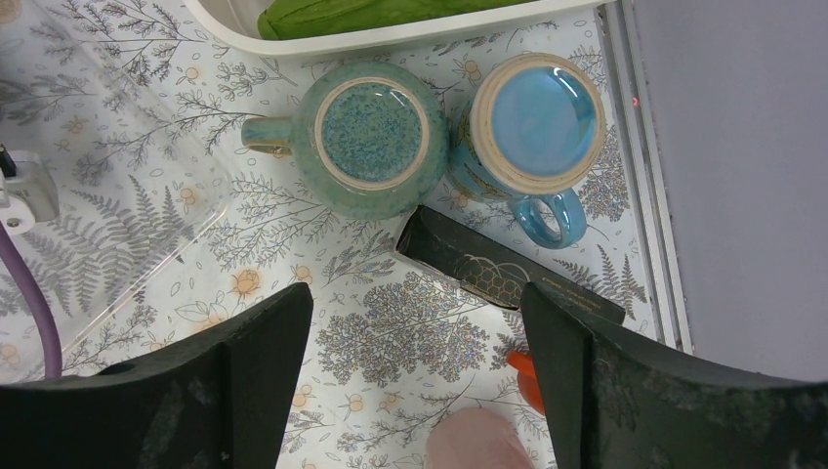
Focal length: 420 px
1. How wide is the teal glazed mug located at (530, 122) where the fingers would close on it?
9.3 cm.
